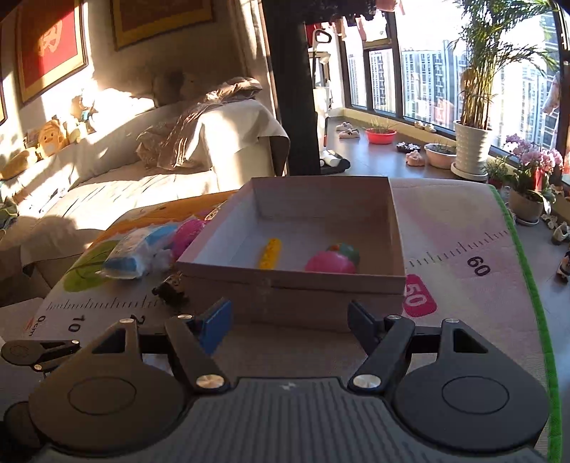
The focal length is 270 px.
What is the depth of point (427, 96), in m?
2.272
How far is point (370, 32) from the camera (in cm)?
212.6
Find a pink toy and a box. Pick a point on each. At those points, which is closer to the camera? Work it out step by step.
Pink toy: at (327, 261), depth ≈ 25.3 cm
Box: at (311, 213), depth ≈ 38.0 cm
Depths: 25.3 < 38.0
Closer: pink toy
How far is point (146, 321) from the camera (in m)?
0.257
